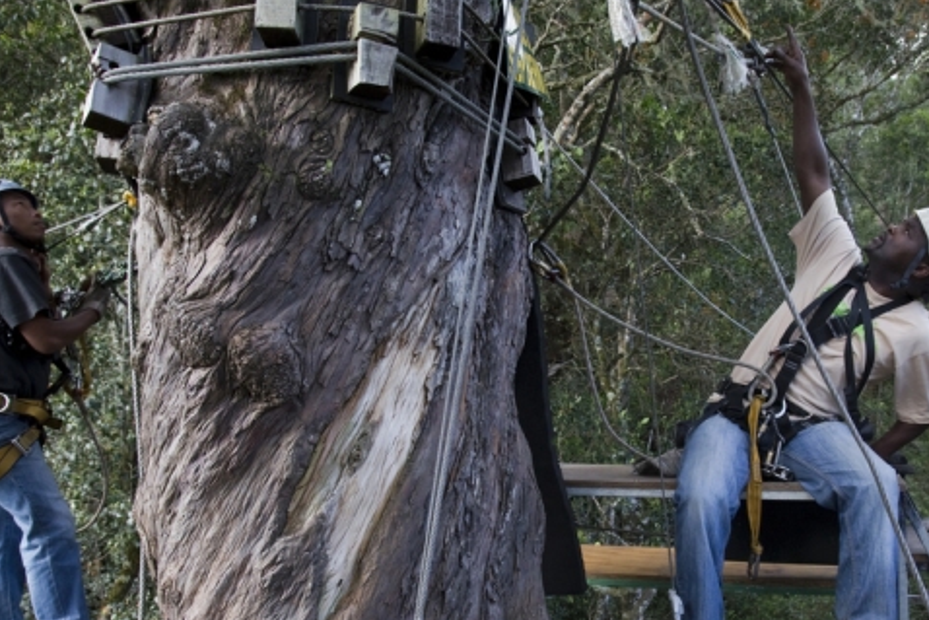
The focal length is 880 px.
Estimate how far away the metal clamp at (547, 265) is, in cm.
270.2
